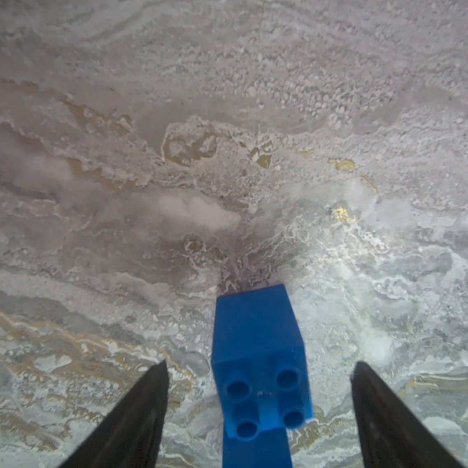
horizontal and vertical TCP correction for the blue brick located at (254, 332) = left by 0 centimetres, then up by 1 centimetre
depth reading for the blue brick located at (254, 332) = 10 centimetres
